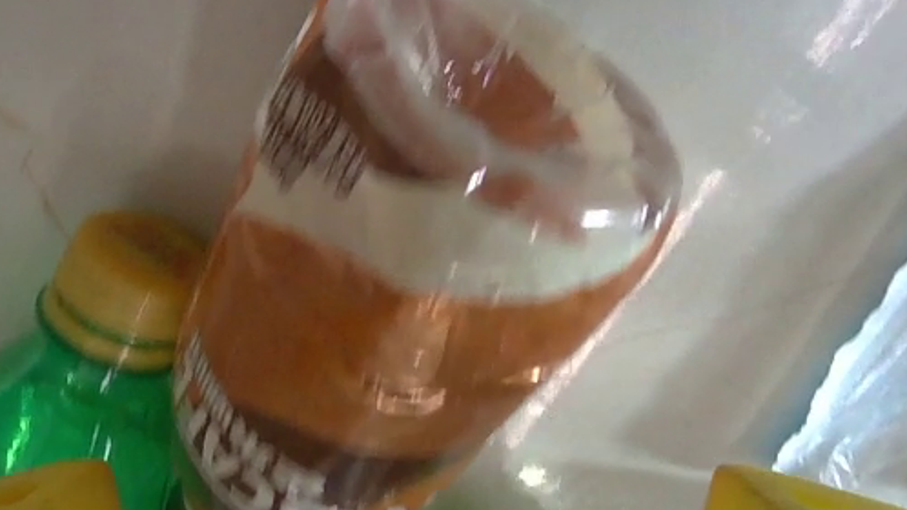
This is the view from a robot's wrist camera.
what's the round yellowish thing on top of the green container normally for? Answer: It's a cap, used to close the bottle and keep its contents from spilling.
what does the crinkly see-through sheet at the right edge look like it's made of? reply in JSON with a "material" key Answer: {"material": "plastic"}
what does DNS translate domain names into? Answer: IP addresses
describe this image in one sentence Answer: A blurry close-up of a clear container with an orange, white and brown label, tilted beside a green bottle, with yellow gripper tips at the bottom edge.
